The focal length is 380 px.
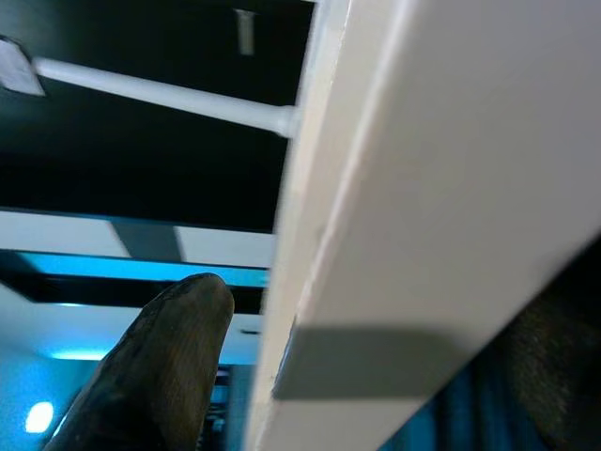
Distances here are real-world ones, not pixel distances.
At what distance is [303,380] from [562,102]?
0.203 ft

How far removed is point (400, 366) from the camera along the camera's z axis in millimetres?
71

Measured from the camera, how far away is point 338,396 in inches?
3.03

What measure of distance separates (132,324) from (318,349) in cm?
3.4

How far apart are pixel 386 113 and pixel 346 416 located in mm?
67

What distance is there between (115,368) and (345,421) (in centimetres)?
5.1

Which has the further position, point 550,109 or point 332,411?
point 332,411

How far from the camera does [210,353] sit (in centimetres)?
7.5

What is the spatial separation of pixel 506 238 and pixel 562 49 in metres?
0.026

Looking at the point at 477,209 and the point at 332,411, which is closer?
the point at 477,209

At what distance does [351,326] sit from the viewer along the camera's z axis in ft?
0.213

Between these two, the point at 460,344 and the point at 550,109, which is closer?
the point at 550,109

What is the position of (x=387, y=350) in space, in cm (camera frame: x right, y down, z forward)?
(1.6, 2.3, 6.8)

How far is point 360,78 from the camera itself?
0.297 feet

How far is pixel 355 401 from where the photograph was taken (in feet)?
0.257

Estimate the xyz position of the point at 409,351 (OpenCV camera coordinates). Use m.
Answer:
(0.020, 0.024, 0.069)

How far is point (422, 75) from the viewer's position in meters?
0.044

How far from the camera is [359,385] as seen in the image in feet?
0.244

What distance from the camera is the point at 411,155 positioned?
51 mm

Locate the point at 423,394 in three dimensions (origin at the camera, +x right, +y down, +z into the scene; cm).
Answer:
(2.5, 3.5, 7.6)
